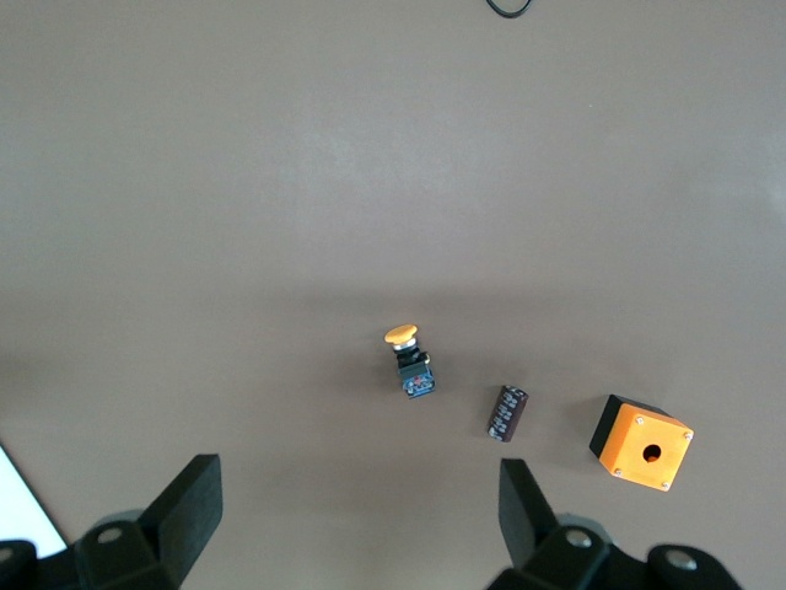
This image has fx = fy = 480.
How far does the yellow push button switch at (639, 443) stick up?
Around 0.062 m
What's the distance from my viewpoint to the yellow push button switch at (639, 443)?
Around 0.527 m
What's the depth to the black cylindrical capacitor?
Around 0.557 m
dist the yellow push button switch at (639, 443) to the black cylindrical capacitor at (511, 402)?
Around 0.145 m
